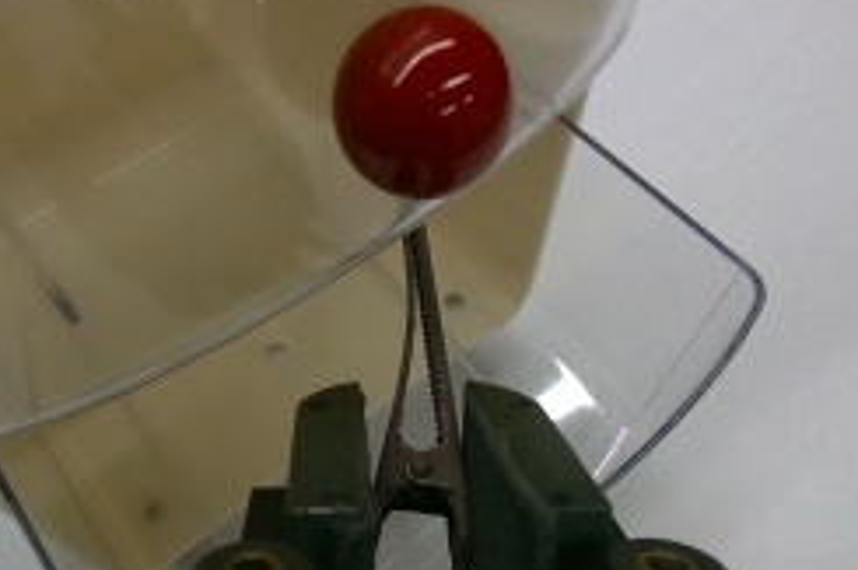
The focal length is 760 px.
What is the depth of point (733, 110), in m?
0.261
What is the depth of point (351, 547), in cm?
7.8
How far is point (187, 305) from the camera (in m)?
0.208
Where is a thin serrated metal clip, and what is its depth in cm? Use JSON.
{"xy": [421, 466], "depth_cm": 10.2}
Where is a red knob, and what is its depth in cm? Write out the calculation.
Pixel: (421, 96)
Opposite edges: (334, 101), (513, 101)
Size in pixels = 513 - 334 = 179 px
True size ≈ 1.7 cm
Depth = focal length × true size / size in pixels = 760 × 1.7 / 179 = 7.2 cm
